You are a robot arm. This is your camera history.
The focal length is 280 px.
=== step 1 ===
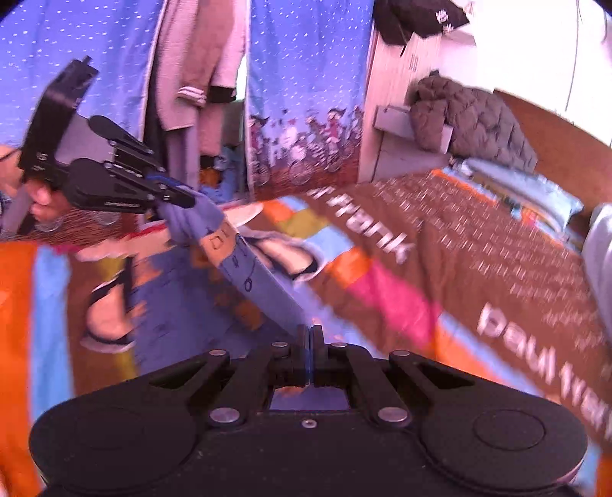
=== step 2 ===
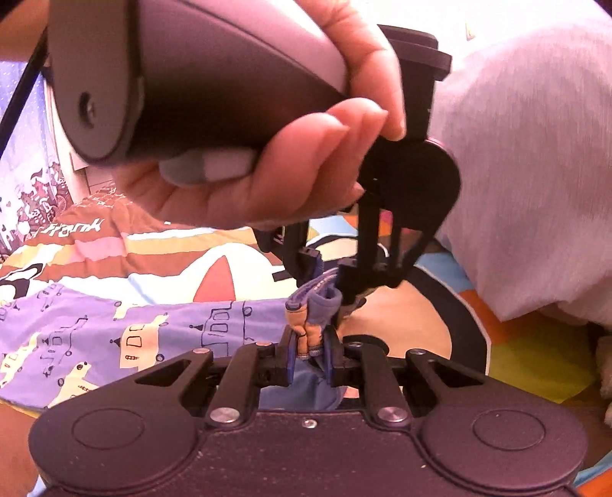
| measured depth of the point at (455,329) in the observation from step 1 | 38.0 cm. |
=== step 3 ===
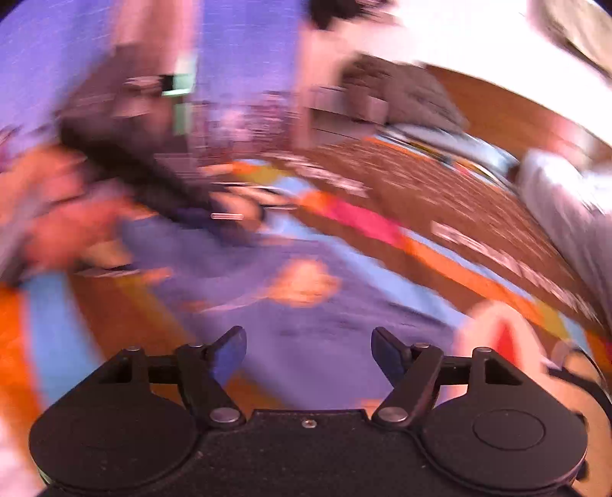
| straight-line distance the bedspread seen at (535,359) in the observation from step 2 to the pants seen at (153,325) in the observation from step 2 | 34.4 cm. |
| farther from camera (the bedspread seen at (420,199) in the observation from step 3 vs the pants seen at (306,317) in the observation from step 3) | The bedspread. |
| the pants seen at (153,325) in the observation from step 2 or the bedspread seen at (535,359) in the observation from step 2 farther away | The pants. |
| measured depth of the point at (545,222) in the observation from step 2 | 14.0 cm. |
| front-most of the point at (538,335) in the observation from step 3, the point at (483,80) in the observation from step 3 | The point at (538,335) in the observation from step 3. |
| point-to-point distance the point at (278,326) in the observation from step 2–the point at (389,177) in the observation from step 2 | 17.1 cm. |
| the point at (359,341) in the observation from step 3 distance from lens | 23.7 cm. |
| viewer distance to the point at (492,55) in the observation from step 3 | 117.5 cm. |
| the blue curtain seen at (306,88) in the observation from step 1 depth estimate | 91.6 cm. |
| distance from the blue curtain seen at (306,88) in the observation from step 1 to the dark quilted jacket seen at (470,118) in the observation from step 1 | 78.0 cm. |
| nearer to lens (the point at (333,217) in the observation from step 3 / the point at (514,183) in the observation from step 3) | The point at (333,217) in the observation from step 3. |
